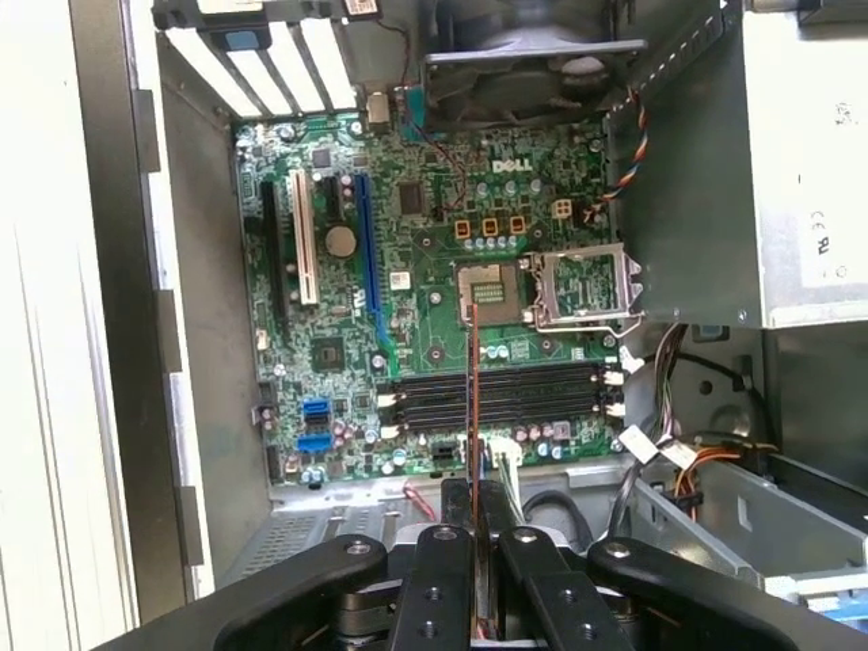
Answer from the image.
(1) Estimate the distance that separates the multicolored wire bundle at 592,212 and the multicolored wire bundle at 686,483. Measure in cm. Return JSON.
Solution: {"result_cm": 19.1}
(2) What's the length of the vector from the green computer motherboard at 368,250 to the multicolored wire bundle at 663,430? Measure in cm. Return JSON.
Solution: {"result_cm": 23.2}
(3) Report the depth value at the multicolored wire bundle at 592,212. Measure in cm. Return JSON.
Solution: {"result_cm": 35.8}
